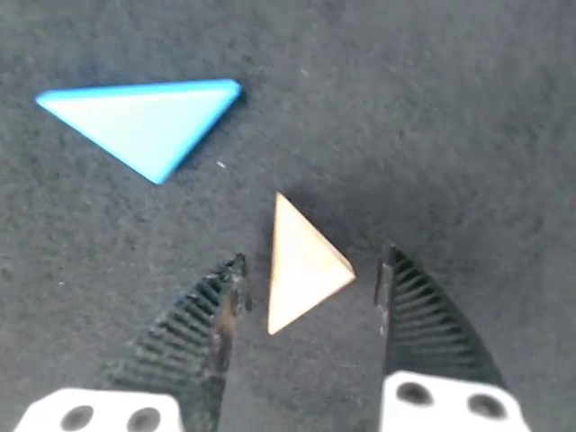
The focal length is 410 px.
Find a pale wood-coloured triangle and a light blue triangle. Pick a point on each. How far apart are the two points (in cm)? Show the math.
Pale wood-coloured triangle: pixel (306, 266), depth ~ 12.5 cm
Light blue triangle: pixel (144, 121), depth ~ 10.6 cm
Gap in the image plane ~ 5.9 cm
Depth gap = 12.5 - 10.6 = 1.9 cm
Distance = sqrt(gap in the image plane**2 + depth gap**2) = sqrt(5.9**2 + 1.9**2) = 6.2 cm
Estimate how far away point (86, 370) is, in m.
0.148
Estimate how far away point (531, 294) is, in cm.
14.1
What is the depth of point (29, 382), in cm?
15.1
